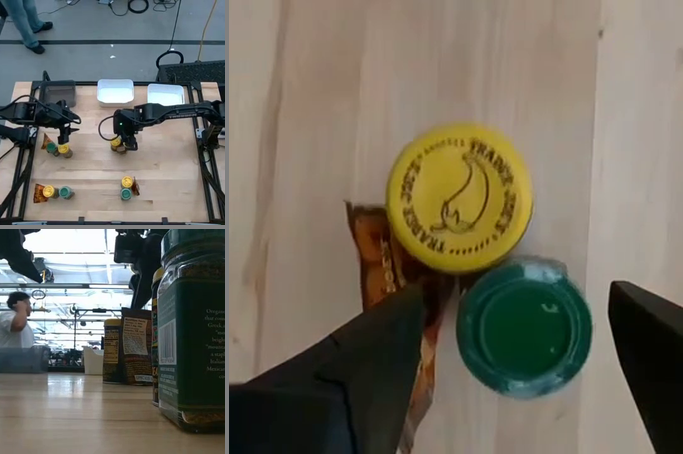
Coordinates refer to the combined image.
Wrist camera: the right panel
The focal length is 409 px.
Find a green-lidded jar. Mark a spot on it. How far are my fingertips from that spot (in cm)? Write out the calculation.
Where the fingertips would meet: pixel (515, 298), depth ≈ 10.9 cm
Green-lidded jar: pixel (523, 327), depth ≈ 13.1 cm
Forward = object depth − fingertip depth = 13.1 − 10.9 = 2.2 cm
Right of the fingertips ≈ 0.5 cm
Down from the fingertips ≈ 1.3 cm
Straight-line distance = √(forward² + right² + down²) = √(2.2² + 0.5² + 1.3²) = 2.6 cm
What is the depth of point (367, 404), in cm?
6.8
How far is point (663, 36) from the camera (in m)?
0.244
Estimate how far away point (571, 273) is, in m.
0.238
